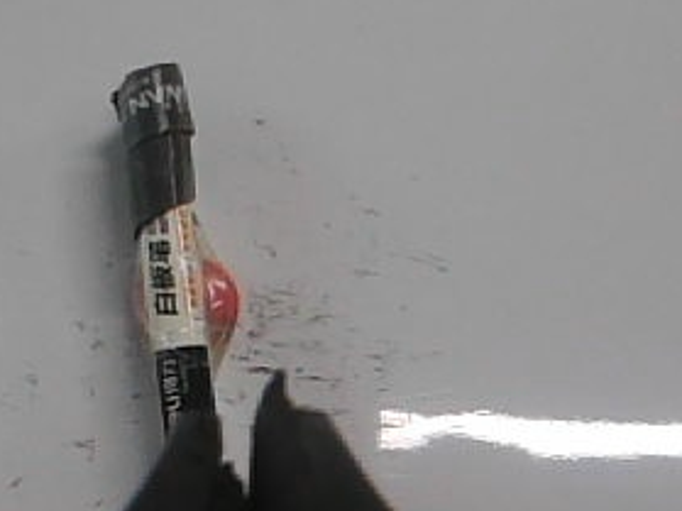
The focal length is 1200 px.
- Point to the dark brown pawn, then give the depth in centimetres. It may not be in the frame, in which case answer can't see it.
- can't see it
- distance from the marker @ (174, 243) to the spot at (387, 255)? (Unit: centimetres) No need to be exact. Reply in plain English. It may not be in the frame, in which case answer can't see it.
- The vector from the marker @ (174, 243) to the spot at (387, 255) has a length of 6 cm.
